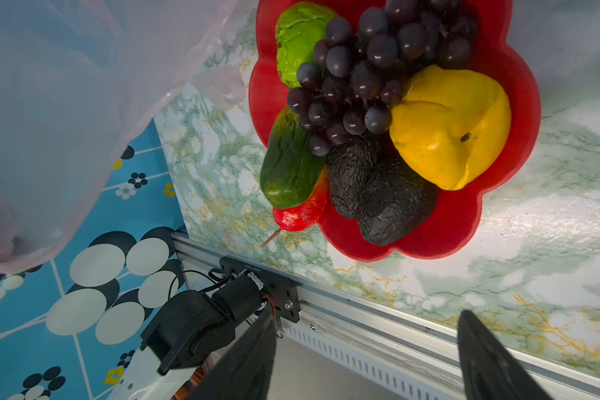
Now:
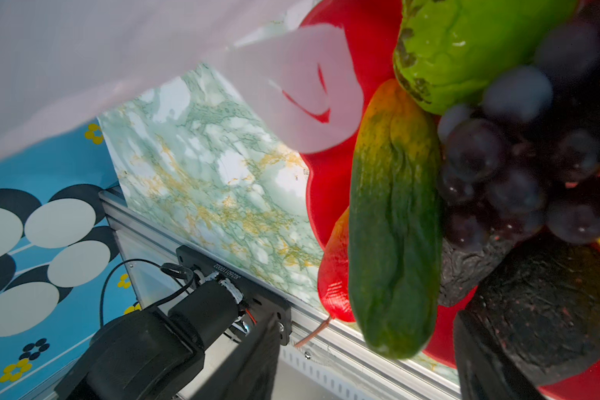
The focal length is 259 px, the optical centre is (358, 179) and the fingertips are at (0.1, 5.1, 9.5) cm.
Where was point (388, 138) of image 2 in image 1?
[285, 113]
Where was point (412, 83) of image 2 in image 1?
[286, 83]
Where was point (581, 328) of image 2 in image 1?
[394, 189]
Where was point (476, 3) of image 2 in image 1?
[292, 45]
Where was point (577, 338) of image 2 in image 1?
[391, 194]
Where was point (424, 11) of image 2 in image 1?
[280, 54]
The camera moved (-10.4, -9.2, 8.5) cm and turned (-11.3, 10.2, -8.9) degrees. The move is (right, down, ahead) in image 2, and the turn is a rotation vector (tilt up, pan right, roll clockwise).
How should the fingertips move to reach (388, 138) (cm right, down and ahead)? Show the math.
Same point in image 1: (285, 113)
Lens distortion: small
Corrected for the turn = (285, 113) rotated by (11.3, -10.2, 8.9) degrees = (241, 31)
Disparity in x = 241 − 388 = -147 px
Pixels from centre = 241 − 358 = -117 px
Depth = (focal length × move right − pixels from centre × move ahead) / disparity = (259 × (-10.4) − (-117) × 8.5) / (-147) = (-2693.6 − (-994.5)) / (-147) = -1699.1 / (-147) = 11.6 cm
Right of the camera = (x − centre x) × depth / focal length = (388 − 358) × 11.6 / 259 = 1.3 cm
Down from the camera = (y − centre y) × depth / focal length = (138 − 179) × 11.6 / 259 = -1.8 cm
From the fingertips = (right, down, depth) − fingertips = (1.3, -1.8, 11.6) − (0.1, 5.1, 9.5) = (1.2, -6.9, 2.1) cm
Would closing now pinch that exact spot? no
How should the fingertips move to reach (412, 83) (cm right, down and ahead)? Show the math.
Same point in image 1: (286, 83)
Lens distortion: small
Corrected for the turn = (286, 83) rotated by (11.3, -10.2, 8.9) degrees = (245, -6)
Disparity in x = 245 − 412 = -167 px
Pixels from centre = 245 − 358 = -113 px
Depth = (focal length × move right − pixels from centre × move ahead) / disparity = (259 × (-10.4) − (-113) × 8.5) / (-167) = (-2693.6 − (-960.5)) / (-167) = -1733.1 / (-167) = 10.4 cm
Right of the camera ≈ 2.2 cm
Down from the camera ≈ -3.6 cm
From the fingertips = (right, down, depth) − fingertips = (2.2, -3.6, 10.4) − (0.1, 5.1, 9.5) = (2.1, -8.7, 0.9) cm
Would closing now pinch that exact spot? no
